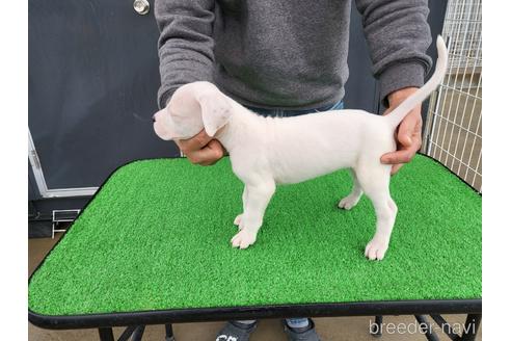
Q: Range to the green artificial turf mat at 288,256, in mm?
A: 868 millimetres, roughly.
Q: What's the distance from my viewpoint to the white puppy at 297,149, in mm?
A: About 804 millimetres from the camera.
